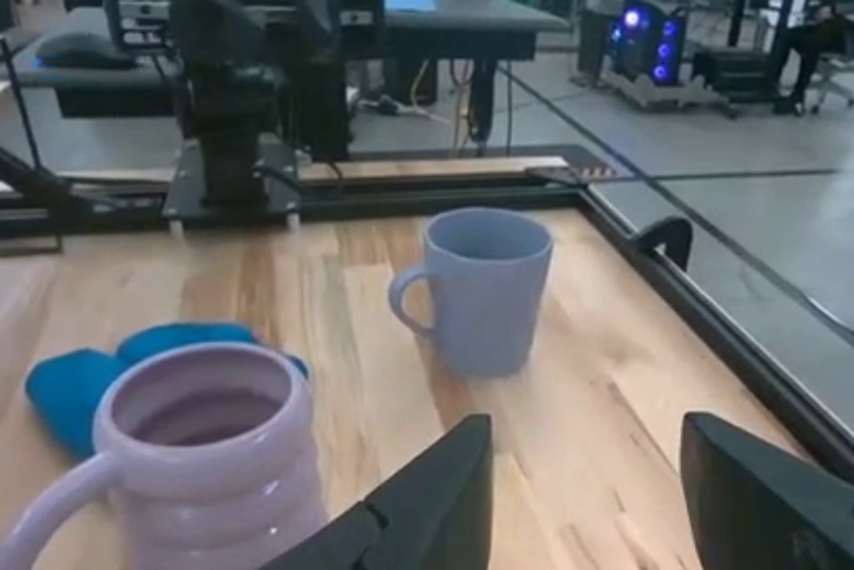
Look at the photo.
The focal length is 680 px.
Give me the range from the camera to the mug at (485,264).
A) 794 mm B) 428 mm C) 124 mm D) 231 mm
B)

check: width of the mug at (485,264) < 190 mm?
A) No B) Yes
B)

